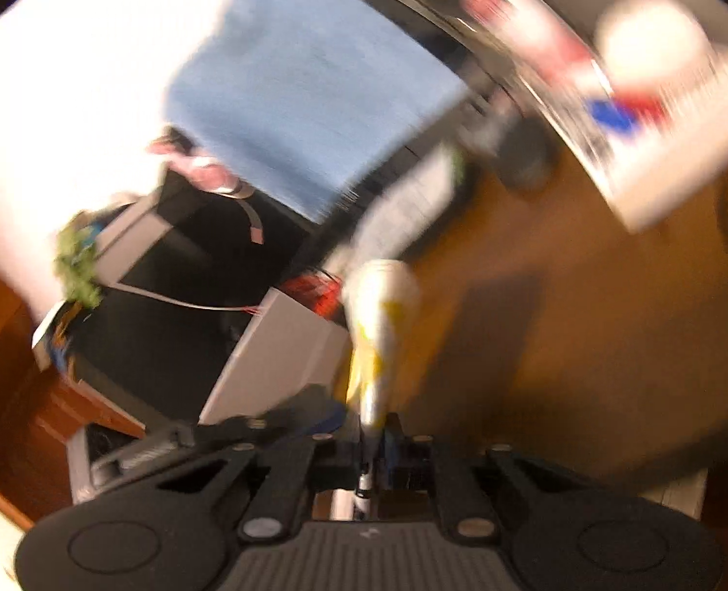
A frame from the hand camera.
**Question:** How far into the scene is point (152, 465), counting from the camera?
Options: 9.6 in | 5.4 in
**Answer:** 5.4 in

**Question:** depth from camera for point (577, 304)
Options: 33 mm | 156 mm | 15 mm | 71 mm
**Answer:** 156 mm

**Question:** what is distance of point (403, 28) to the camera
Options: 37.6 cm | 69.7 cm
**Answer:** 37.6 cm

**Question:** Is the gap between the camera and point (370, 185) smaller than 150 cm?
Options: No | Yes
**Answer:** Yes

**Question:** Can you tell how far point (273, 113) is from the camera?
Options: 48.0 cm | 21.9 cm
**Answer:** 48.0 cm

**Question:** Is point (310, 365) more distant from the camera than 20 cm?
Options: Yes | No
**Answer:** Yes

